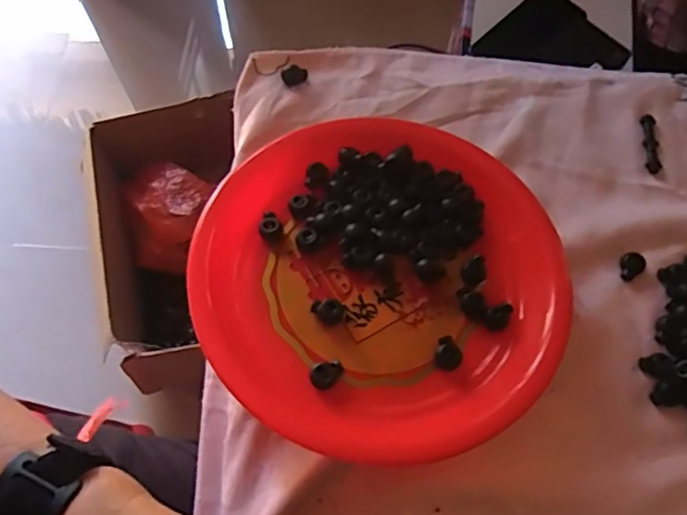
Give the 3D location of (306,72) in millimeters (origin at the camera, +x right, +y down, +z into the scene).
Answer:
(-32, -158, 493)

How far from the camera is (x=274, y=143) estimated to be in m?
0.448

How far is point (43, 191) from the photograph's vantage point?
93.2 centimetres

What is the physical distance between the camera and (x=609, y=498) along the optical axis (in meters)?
0.387

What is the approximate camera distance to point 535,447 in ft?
1.305

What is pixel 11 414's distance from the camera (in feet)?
0.966

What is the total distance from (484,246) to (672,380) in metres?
0.161

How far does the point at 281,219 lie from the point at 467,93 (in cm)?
20.2

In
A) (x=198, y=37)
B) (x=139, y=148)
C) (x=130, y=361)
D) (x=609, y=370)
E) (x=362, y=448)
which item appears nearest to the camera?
(x=362, y=448)

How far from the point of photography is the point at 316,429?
1.170 ft

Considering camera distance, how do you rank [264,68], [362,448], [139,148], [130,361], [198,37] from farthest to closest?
[198,37], [139,148], [130,361], [264,68], [362,448]

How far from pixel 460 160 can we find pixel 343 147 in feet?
0.310

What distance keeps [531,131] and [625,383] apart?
21.6cm

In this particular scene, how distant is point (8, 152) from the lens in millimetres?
966

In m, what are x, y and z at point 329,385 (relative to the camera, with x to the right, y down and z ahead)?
(-0.009, 0.083, 0.373)

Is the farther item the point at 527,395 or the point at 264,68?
the point at 264,68

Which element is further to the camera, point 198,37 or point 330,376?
point 198,37

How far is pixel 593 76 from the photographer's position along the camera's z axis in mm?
510

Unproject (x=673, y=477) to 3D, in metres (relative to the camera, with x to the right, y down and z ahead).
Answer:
(0.225, 0.150, 0.392)

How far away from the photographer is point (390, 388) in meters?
0.385

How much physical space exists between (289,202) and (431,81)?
0.177 metres

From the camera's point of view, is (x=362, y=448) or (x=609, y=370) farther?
(x=609, y=370)

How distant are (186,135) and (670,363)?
2.297 feet
